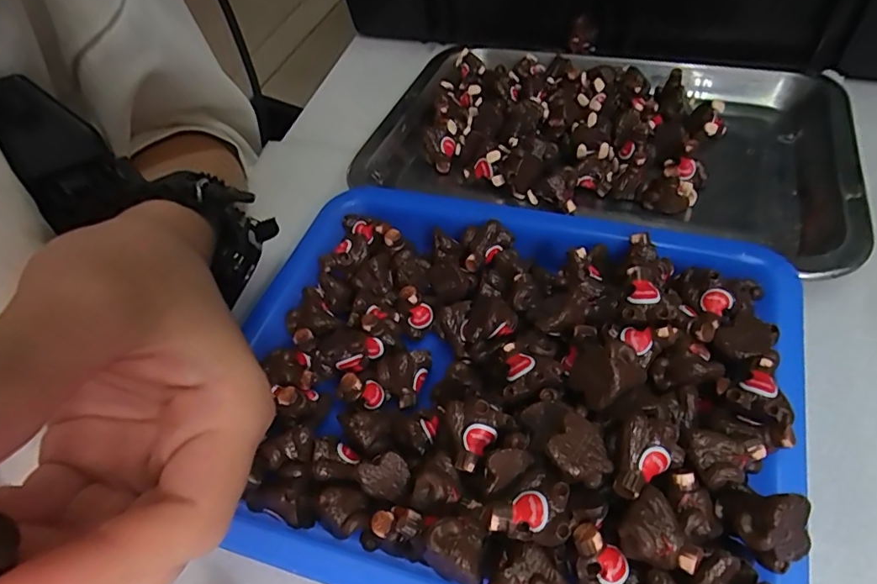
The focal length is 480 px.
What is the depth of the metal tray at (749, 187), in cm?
27.1
